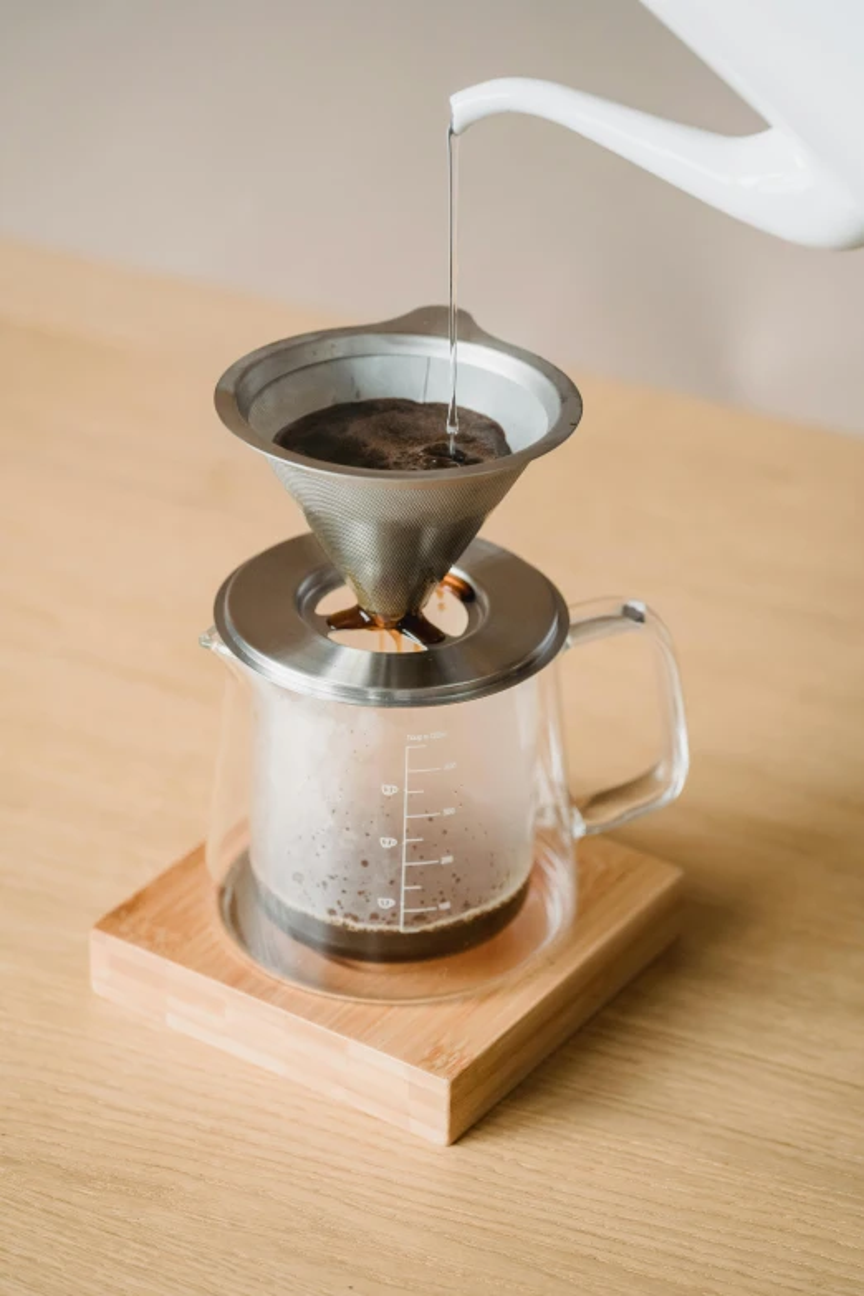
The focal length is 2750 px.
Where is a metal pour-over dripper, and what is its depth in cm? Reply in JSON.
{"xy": [388, 502], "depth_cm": 81.0}
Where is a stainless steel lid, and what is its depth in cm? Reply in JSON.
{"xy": [384, 677], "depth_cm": 84.2}
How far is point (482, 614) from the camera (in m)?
0.886
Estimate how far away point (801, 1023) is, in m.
0.914
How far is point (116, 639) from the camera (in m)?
1.137
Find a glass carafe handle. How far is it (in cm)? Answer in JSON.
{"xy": [671, 710], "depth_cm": 91.5}
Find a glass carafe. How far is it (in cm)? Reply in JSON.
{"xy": [408, 778], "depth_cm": 87.7}
